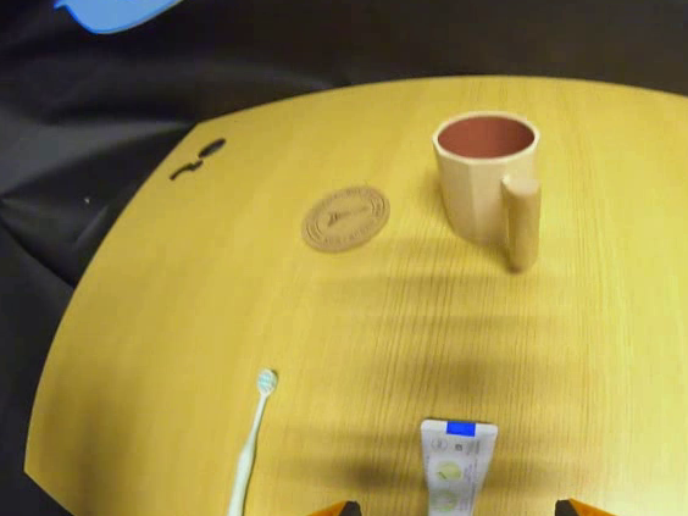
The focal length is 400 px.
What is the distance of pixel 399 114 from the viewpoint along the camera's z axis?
51.1 centimetres

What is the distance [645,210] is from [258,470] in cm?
41.5

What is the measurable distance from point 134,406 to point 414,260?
1.072 feet

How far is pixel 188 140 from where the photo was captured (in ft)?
2.389

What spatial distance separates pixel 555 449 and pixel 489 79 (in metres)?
0.563

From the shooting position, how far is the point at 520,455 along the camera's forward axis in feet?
0.630

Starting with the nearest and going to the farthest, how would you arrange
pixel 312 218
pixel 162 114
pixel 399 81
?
1. pixel 312 218
2. pixel 399 81
3. pixel 162 114

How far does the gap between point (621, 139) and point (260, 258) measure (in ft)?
1.397

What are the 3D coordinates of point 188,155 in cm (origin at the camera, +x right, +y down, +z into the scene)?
(-29.8, -22.5, 67.5)

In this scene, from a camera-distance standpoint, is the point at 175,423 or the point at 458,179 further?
the point at 175,423

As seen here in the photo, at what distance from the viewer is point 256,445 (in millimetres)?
266

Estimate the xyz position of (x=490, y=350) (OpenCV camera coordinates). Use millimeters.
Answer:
(100, 71, 247)

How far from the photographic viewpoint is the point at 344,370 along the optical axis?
280 millimetres

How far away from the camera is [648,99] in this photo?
39.7 cm

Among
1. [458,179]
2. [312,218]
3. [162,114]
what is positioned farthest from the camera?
[162,114]

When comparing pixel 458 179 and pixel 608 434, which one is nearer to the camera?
pixel 608 434

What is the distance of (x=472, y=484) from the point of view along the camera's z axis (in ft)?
0.578

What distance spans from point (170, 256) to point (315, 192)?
8.24 inches

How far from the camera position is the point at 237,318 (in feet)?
1.175

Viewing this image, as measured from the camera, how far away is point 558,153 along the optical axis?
0.366 m

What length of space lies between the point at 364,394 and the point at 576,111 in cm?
45.5

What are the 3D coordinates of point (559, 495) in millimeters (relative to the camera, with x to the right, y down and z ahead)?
(122, 159, 165)

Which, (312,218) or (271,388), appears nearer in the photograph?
(271,388)
